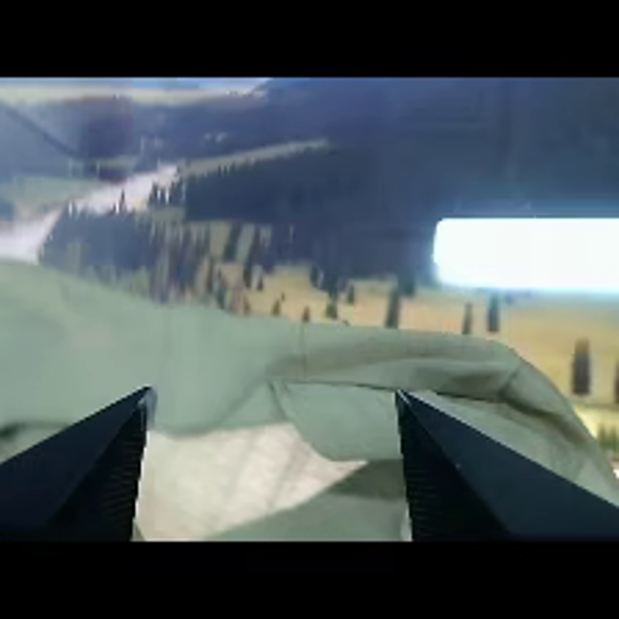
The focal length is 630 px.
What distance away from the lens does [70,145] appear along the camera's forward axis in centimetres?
48.2

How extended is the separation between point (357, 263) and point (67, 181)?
0.23m

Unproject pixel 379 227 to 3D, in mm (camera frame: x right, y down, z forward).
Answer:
(68, -70, 387)

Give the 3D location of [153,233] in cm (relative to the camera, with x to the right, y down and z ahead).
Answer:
(-8.1, -7.6, 44.4)

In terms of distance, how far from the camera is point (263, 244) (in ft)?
1.36

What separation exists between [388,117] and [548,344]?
16.7cm

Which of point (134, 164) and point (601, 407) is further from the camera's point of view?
point (134, 164)

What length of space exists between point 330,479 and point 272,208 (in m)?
0.18

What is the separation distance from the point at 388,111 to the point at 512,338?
15.9 cm

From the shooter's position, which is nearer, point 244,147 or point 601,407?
point 601,407

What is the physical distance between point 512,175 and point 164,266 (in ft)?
0.74

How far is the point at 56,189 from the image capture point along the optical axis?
18.82 inches

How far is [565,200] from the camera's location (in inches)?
13.95

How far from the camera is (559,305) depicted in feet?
1.13

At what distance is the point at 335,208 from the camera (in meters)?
0.40

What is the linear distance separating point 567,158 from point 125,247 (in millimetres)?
286

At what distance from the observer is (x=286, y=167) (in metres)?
0.41

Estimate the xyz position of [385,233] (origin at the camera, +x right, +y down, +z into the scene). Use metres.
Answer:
(0.071, -0.066, 0.385)

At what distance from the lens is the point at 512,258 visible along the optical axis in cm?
35.7

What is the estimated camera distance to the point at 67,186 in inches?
18.71

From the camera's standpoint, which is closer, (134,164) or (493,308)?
(493,308)
